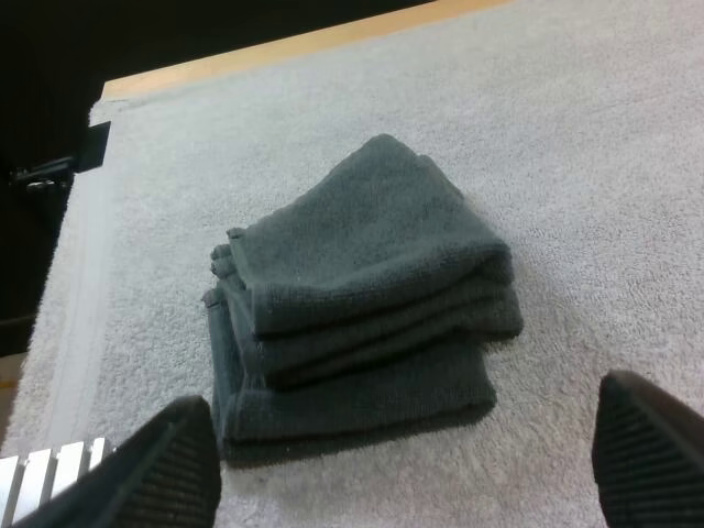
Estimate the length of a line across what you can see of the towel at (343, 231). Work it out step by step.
Actual size: about 14.6 cm
Edge pixels: (230, 257), (465, 205)
Size in the image = sqrt((465 - 230)^2 + (257 - 205)^2) = 241 px
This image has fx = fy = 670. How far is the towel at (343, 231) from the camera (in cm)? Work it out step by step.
Distance from the camera = focal length * actual size / size in the image = 670 * 14.6 / 241 = 40.6 cm
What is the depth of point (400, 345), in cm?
35.1
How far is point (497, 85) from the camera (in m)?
0.56
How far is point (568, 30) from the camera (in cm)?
58.6
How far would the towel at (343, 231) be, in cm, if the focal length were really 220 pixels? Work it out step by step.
Distance from the camera = focal length * actual size / size in the image = 220 * 14.6 / 241 = 13.3 cm
